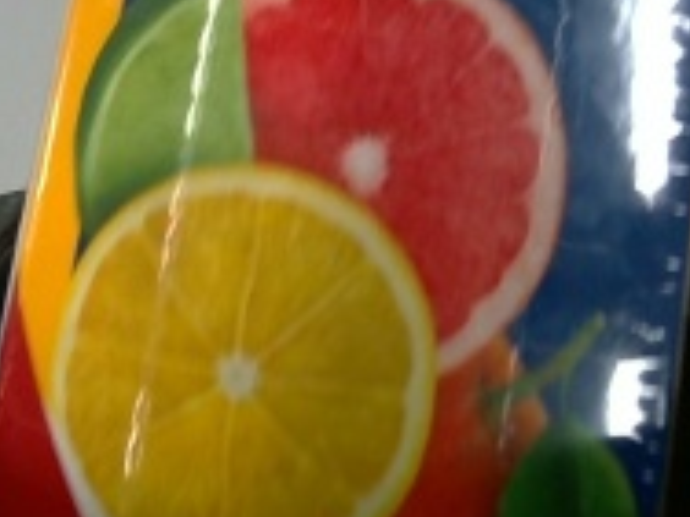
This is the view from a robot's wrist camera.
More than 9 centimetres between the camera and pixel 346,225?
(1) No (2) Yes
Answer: (1)
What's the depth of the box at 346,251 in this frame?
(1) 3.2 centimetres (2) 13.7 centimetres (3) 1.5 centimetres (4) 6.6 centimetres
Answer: (4)
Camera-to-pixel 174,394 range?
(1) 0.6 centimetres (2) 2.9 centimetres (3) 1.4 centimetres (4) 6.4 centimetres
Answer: (4)
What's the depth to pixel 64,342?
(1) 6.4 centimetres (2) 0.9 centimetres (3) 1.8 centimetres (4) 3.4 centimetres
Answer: (1)
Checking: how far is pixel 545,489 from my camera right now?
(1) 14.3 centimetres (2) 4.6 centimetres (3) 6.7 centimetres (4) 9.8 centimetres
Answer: (3)
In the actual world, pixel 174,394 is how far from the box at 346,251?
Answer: 1.8 centimetres.
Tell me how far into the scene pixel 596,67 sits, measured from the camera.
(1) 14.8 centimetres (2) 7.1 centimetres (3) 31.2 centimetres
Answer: (2)
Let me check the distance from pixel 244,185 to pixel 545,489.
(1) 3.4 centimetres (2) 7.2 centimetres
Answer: (1)
